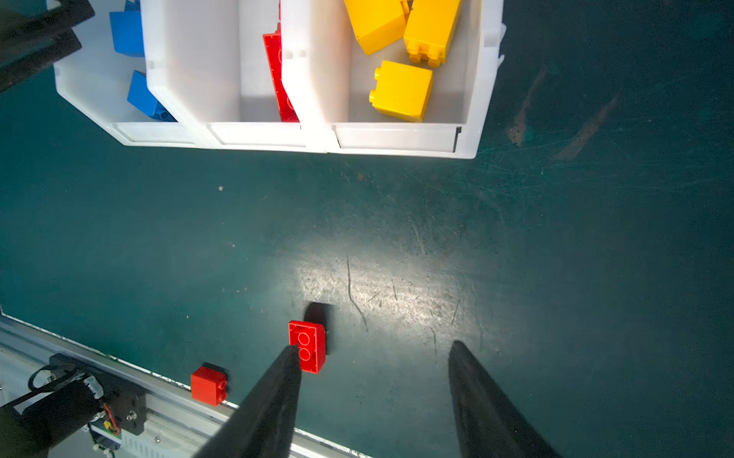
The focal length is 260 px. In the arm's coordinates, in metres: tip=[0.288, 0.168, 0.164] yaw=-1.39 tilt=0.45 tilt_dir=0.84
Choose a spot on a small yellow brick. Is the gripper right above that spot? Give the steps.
Small yellow brick: pixel (378, 18)
Where the gripper would land: (411, 251)
Gap right in the image ≈ -0.023 m
Gap up in the image ≈ 0.173 m
Image right, in the arm's axes = (cos(yaw), sin(yaw)) = (cos(-1.39), sin(-1.39)) = (0.180, -0.984)
Image up, in the arm's axes = (-sin(yaw), cos(yaw)) = (0.984, 0.180)
Move = gap right × image right + gap up × image up = -0.023 × (0.180, -0.984) + 0.173 × (0.984, 0.180) = (0.166, 0.054) m
New position = tip + move = (0.288, 0.168) + (0.166, 0.054) = (0.454, 0.222) m
Distance to move = √(0.166² + 0.054²) = 0.175 m
Lined up (within 0.02 m)? 0.175 ≥ 0.02, so no
